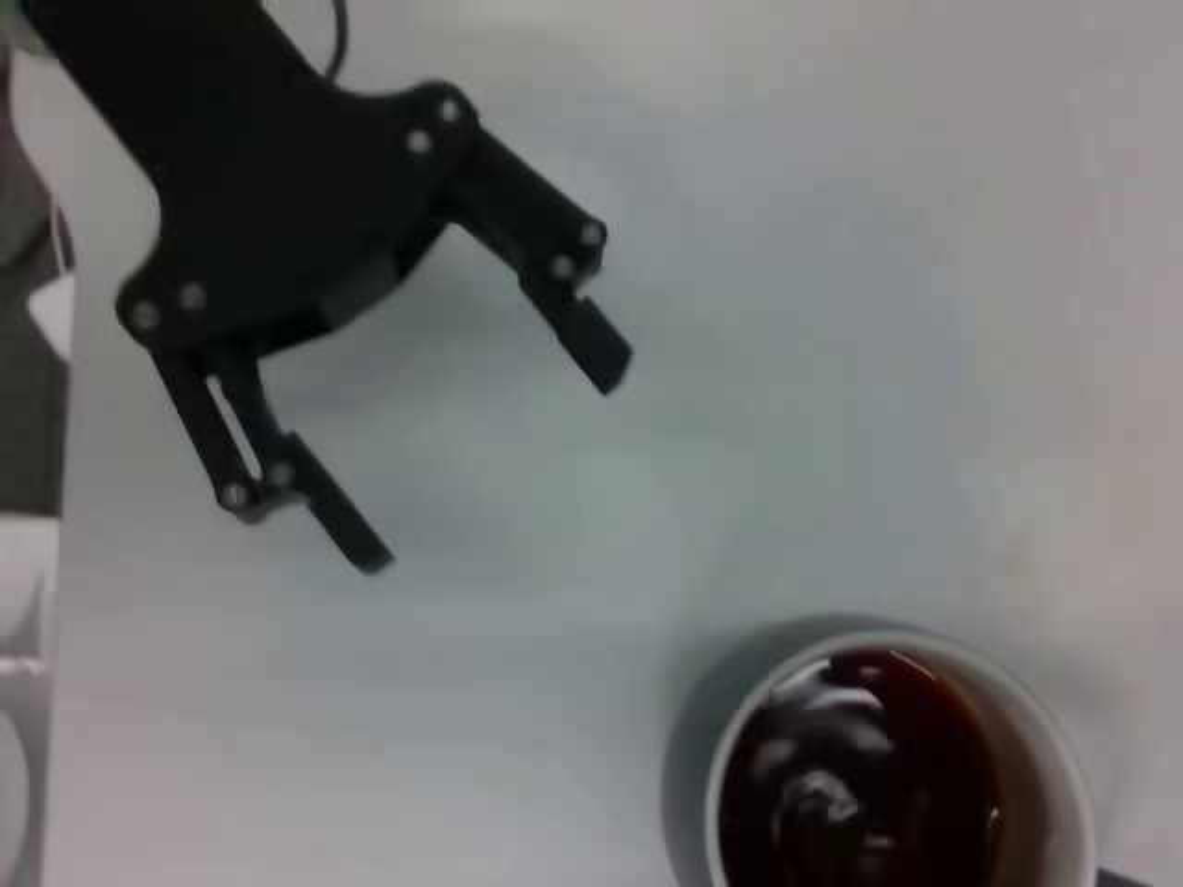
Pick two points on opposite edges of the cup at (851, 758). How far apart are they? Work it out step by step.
Physical size ≈ 9.2 cm
Edges: (712, 758), (1069, 758)
Apparent size = 1069 - 712 = 357 px
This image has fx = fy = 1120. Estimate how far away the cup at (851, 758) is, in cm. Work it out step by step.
Distance from the camera = focal length × physical size / apparent size = 1120 × 9.2 / 357 = 28.9 cm
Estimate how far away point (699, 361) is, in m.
0.339
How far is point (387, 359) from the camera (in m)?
0.339
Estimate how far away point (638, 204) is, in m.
0.351
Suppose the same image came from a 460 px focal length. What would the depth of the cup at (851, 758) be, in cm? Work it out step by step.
Distance from the camera = focal length × physical size / apparent size = 460 × 9.2 / 357 = 11.9 cm
